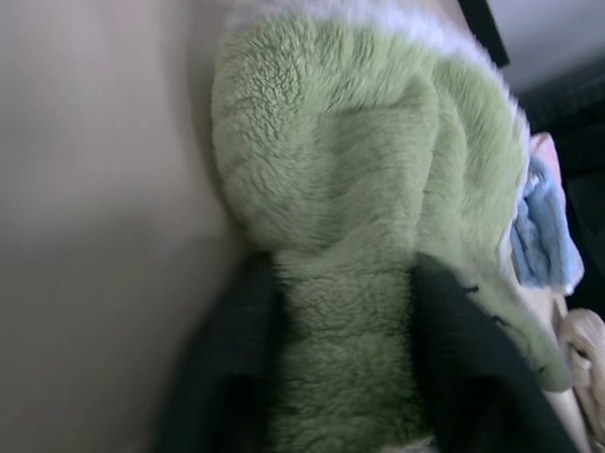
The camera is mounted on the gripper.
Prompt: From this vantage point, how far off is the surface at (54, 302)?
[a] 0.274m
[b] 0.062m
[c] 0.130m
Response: b

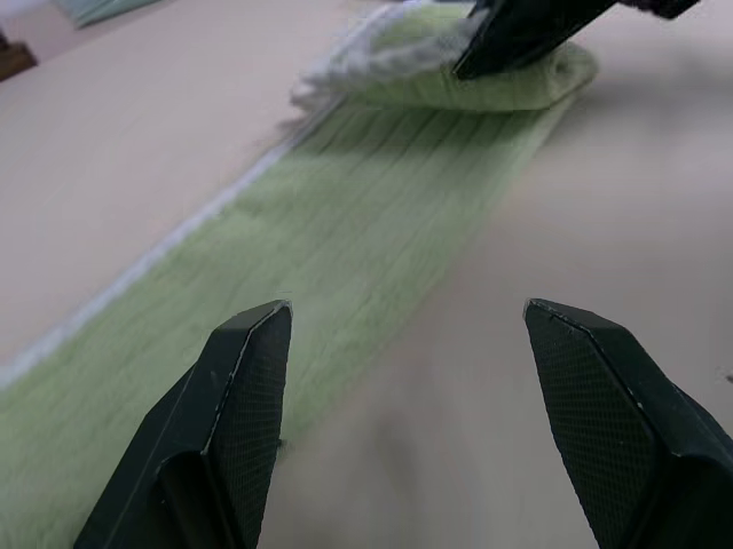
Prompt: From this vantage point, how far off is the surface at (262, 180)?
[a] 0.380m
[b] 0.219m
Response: b

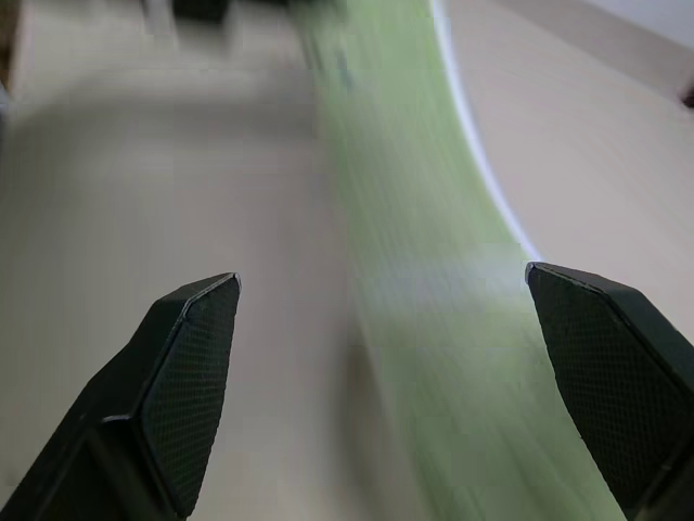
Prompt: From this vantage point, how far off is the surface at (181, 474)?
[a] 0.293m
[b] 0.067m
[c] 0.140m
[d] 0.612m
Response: b

